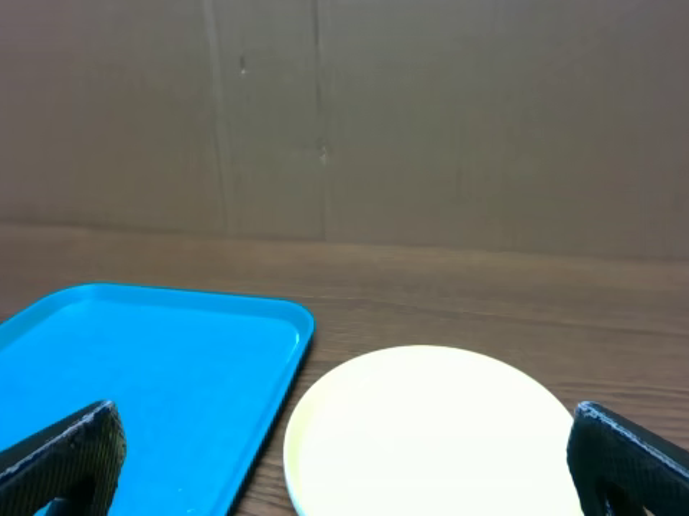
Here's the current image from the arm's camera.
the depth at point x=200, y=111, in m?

Maybe 0.619 metres.

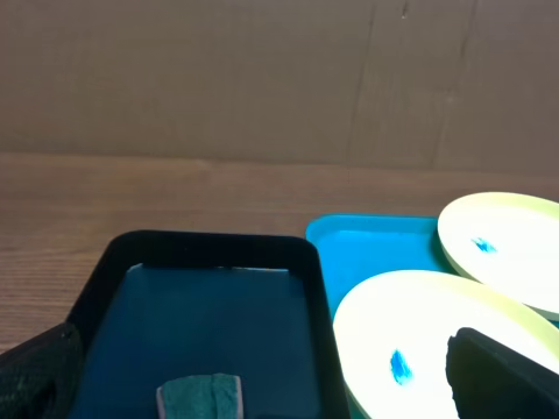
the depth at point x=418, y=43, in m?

Maybe 0.558 metres.

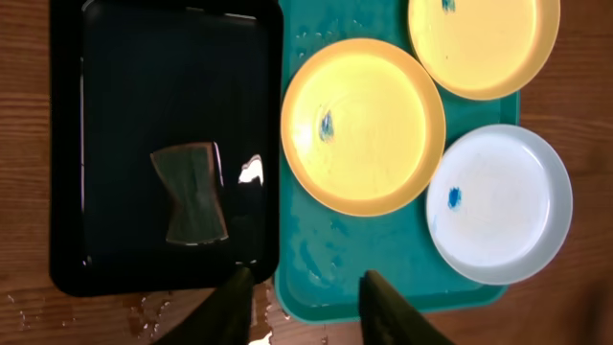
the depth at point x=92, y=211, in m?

Maybe 0.287 metres.

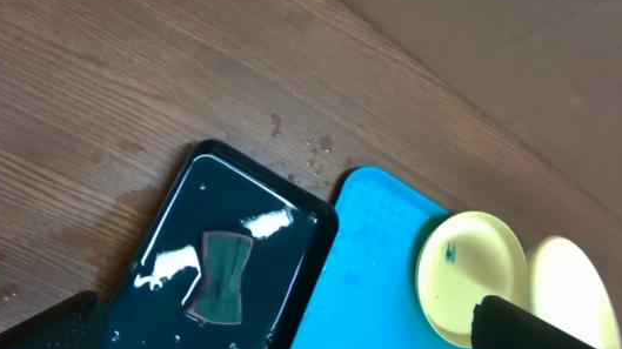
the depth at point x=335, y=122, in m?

Maybe 0.507 metres.

